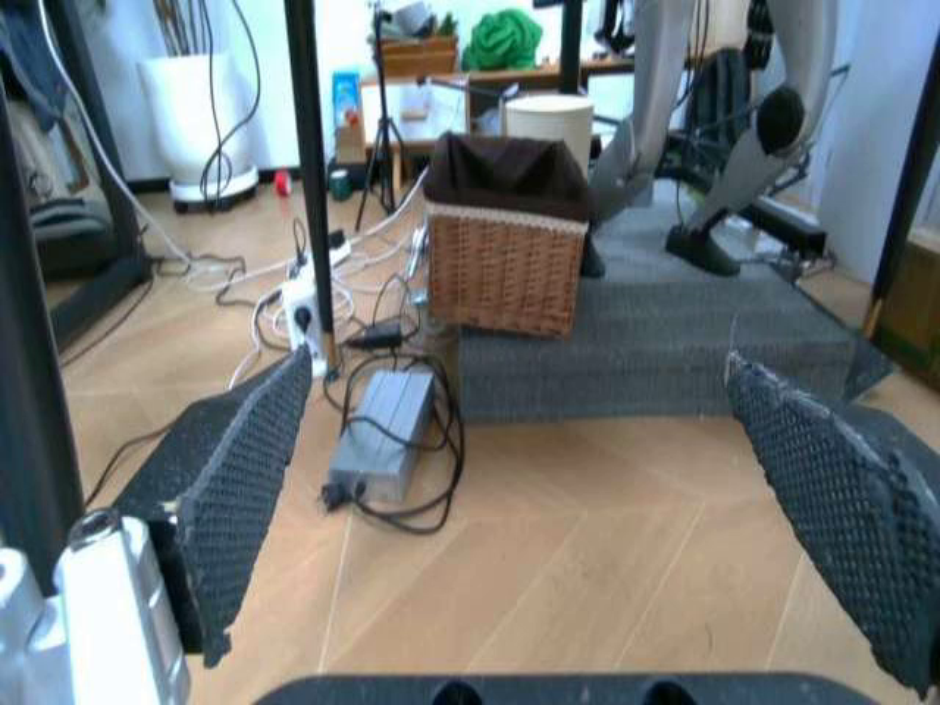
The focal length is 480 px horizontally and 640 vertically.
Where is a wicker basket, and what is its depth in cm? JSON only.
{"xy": [504, 265], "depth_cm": 90.4}
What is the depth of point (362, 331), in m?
1.272
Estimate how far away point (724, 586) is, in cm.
67.3
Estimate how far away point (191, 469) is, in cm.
7.6
